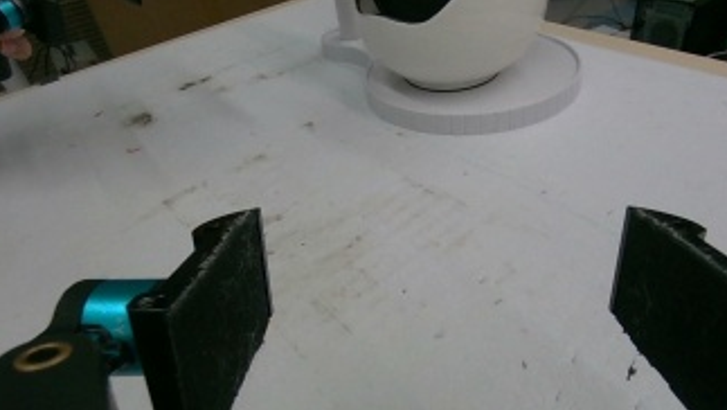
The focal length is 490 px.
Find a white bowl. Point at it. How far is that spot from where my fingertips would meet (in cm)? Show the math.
Where the fingertips would meet: pixel (440, 302), depth ≈ 11.2 cm
White bowl: pixel (446, 52), depth ≈ 31.6 cm
Forward = object depth - fingertip depth = 31.6 - 11.2 = 20.4 cm
Right of the fingertips ≈ 2.1 cm
Down from the fingertips ≈ -14.7 cm
Distance = sqrt(forward^2 + right^2 + down^2) = sqrt(20.4^2 + 2.1^2 + (-14.7)^2) = 25.2 cm
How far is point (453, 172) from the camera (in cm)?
30.1
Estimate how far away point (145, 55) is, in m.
0.532
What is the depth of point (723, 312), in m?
0.081
